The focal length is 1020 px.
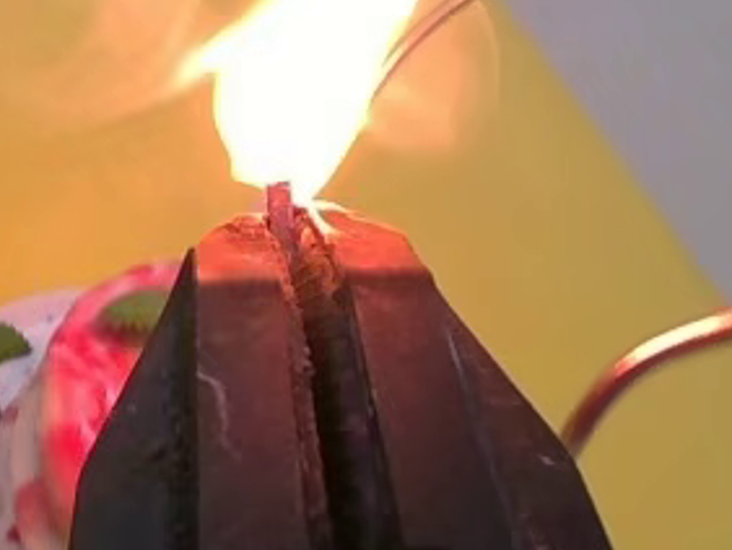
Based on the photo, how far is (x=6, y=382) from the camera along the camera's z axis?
22.5 cm

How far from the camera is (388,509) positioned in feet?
0.21

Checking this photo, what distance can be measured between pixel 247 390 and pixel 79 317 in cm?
15.0

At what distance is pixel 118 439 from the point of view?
69mm

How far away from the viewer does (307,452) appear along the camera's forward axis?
0.220ft

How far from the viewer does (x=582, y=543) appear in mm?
67

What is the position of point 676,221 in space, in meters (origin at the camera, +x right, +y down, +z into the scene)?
(0.130, -0.024, 0.459)

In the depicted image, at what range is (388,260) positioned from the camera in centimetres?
8.3

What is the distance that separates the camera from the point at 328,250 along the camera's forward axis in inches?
3.30

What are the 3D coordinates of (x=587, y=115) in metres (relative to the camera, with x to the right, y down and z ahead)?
(0.099, -0.072, 0.472)

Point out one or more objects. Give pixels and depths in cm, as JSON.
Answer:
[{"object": "burning match", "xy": [279, 203], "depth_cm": 9.8}]

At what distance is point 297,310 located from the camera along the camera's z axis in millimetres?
81

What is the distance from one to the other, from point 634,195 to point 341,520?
0.41 metres
